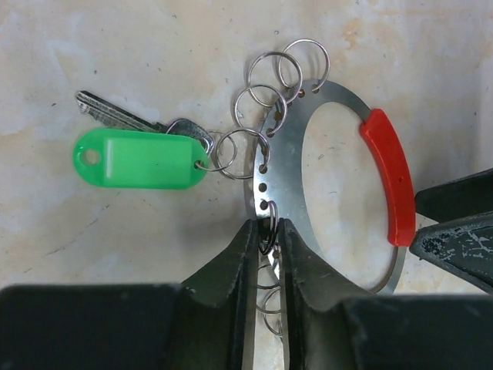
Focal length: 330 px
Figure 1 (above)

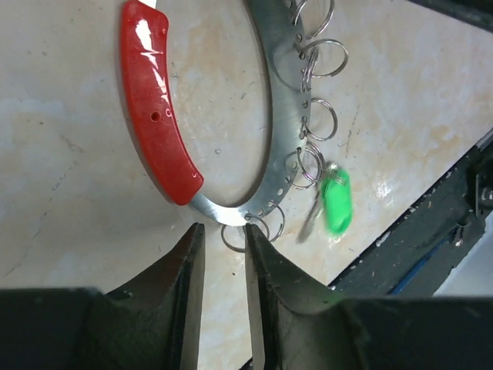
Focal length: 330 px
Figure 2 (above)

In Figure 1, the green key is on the left.
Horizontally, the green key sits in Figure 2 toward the right.
